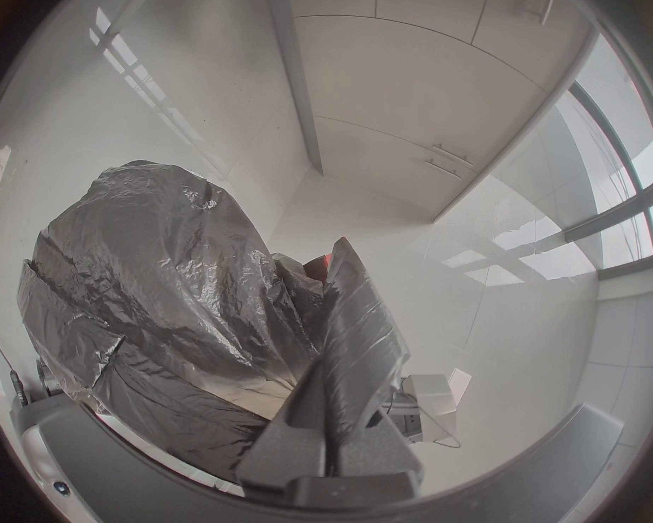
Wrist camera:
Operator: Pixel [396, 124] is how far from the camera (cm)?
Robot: 51 cm
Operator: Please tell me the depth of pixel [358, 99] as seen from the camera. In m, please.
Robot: 0.47 m
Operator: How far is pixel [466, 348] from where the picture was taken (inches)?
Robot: 30 in
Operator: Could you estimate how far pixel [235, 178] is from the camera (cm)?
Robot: 57 cm
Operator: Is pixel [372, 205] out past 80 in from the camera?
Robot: No
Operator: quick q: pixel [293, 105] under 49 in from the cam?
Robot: Yes
